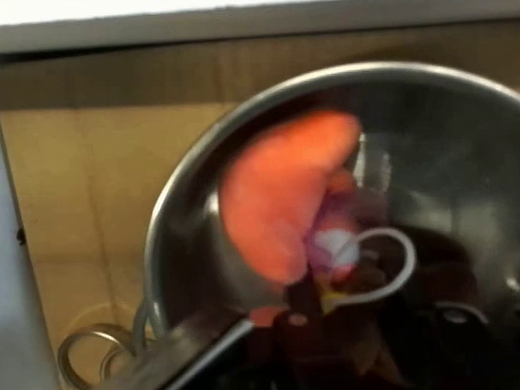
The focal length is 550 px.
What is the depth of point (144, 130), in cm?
19.5
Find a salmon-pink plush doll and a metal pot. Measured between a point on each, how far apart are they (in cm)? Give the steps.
Salmon-pink plush doll: at (286, 190), depth ~ 15.6 cm
Metal pot: at (479, 166), depth ~ 16.7 cm
Difference across the image ~ 6.0 cm
Depth difference = 16.7 - 15.6 = 1.1 cm
Distance = sqrt(difference across the image**2 + depth difference**2) = sqrt(6.0**2 + 1.1**2) = 6.1 cm
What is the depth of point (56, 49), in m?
0.187
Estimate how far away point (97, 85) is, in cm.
19.2
